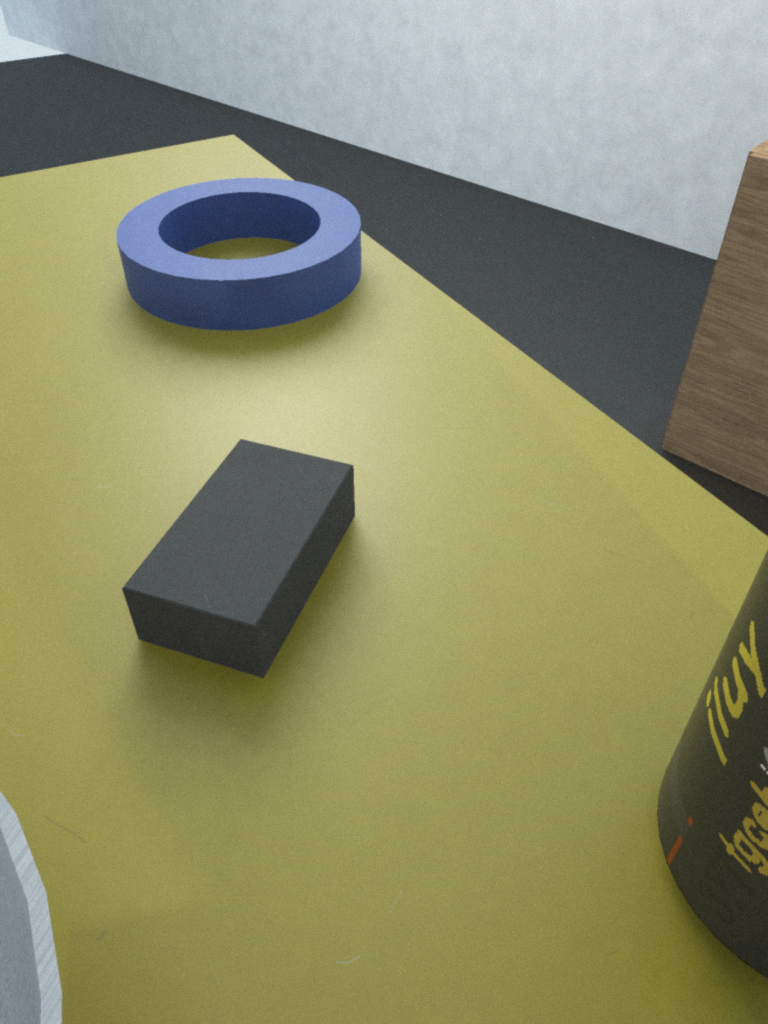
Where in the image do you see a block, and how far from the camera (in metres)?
(243, 557), 0.225 metres

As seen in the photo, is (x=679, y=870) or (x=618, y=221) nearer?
(x=679, y=870)

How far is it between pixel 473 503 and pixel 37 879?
17.7cm

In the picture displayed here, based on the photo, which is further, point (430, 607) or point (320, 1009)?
point (430, 607)

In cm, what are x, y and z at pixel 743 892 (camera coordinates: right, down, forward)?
(6.9, 7.3, 15.6)

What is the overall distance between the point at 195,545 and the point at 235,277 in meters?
0.158

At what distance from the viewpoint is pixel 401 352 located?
345 millimetres

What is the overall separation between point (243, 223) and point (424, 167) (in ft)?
8.695

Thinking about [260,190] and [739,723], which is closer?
[739,723]

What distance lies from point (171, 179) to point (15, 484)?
0.913 feet

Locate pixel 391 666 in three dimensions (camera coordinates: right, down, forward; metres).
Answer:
(0.002, 0.043, 0.226)

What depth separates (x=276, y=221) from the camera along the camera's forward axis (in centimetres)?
41.9

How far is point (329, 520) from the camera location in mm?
245

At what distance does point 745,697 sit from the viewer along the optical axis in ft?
0.466

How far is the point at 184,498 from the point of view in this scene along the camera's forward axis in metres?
0.277

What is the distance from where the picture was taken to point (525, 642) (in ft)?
0.762

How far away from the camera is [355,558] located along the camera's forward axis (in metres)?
0.256

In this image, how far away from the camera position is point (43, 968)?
0.413ft
